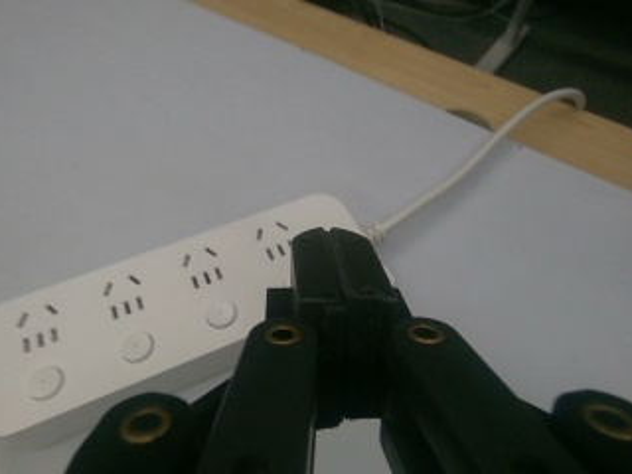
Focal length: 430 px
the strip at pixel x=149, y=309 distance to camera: 212 millimetres
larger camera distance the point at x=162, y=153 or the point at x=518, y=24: The point at x=518, y=24
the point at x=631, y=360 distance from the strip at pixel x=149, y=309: 262 millimetres
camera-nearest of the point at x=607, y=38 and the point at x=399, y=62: The point at x=399, y=62
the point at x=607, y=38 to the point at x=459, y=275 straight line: 1921 millimetres
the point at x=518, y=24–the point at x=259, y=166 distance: 1650 millimetres
